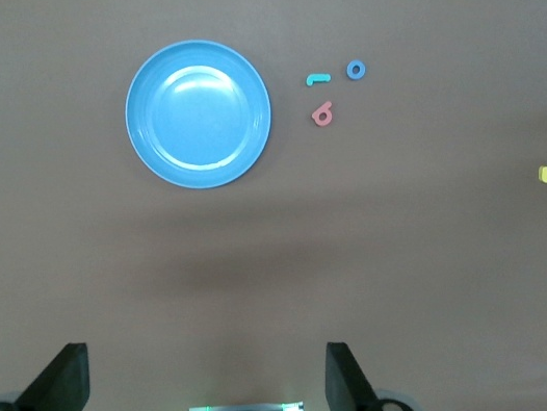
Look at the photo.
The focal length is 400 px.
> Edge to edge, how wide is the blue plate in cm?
19.6 centimeters
